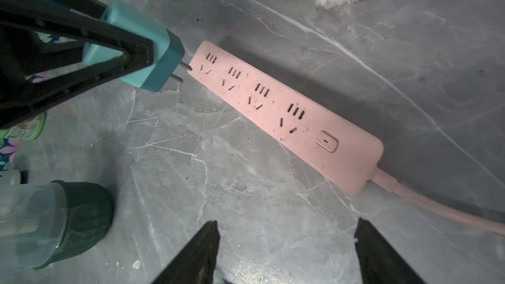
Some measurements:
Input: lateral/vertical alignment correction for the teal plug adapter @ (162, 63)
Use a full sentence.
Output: To point right at the teal plug adapter @ (162, 63), I need to shift 8.6 centimeters left and 5.4 centimeters up.
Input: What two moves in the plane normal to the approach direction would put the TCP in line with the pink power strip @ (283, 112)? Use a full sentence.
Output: Aligning the claw with the pink power strip @ (283, 112) in the gripper's own frame takes 0.1 centimeters right and 1.1 centimeters up.
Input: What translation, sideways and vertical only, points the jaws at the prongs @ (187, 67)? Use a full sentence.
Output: To line the gripper up with the prongs @ (187, 67), it should move 11.7 centimeters left and 2.6 centimeters up.
